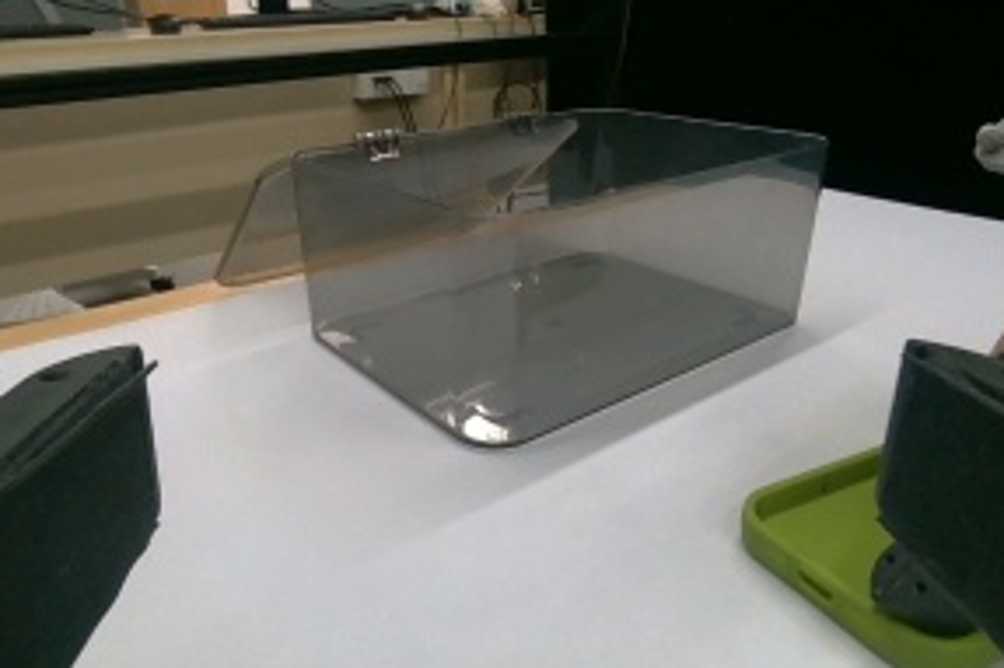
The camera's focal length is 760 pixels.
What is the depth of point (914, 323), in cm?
40.6
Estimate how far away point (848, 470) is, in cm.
26.8
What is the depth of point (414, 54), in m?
1.382
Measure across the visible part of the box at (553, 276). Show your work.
Actual span ≈ 25.6 cm
Endpoints: (310, 304), (807, 247)
Span in the image = √((807 − 310)² + (304 − 247)²) = 500 px
